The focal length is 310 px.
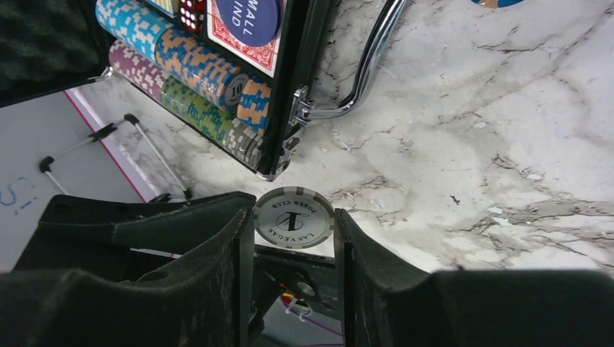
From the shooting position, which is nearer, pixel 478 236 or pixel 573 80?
pixel 573 80

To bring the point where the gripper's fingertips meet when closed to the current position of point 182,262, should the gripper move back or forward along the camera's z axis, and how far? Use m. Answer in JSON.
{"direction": "back", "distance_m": 0.064}

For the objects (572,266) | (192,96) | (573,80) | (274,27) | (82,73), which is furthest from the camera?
(82,73)

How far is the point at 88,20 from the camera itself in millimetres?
280

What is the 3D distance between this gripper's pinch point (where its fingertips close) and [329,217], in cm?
1.5

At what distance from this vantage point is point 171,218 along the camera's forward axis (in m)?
0.176

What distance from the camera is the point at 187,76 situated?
0.240m

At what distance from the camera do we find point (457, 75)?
0.177m

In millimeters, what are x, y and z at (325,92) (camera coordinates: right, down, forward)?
(13, -62, 236)

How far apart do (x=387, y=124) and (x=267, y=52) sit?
97 millimetres

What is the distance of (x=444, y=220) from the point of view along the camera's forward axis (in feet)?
0.815

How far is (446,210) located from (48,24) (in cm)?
36.7

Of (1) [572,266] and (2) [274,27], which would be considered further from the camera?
(1) [572,266]

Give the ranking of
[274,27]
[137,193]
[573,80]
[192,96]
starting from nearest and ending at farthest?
[573,80] < [274,27] < [192,96] < [137,193]

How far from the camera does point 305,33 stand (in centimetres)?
17.4

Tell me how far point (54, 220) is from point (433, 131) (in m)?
0.236

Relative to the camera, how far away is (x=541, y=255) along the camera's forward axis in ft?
0.712

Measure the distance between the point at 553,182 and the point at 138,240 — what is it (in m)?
0.248

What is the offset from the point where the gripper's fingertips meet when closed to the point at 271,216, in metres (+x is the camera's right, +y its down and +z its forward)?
(-0.013, 0.001, 0.002)

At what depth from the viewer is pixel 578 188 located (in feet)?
0.579

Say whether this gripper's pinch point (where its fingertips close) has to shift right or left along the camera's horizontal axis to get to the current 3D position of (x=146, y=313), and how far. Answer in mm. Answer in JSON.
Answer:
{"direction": "left", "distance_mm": 20}

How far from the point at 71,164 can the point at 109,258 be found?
0.370m

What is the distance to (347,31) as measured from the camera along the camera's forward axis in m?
0.197

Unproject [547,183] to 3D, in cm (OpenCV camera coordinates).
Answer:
(14.2, 0.5, 18.5)

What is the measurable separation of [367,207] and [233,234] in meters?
0.202

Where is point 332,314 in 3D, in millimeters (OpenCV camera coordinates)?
(37, 218, 487)
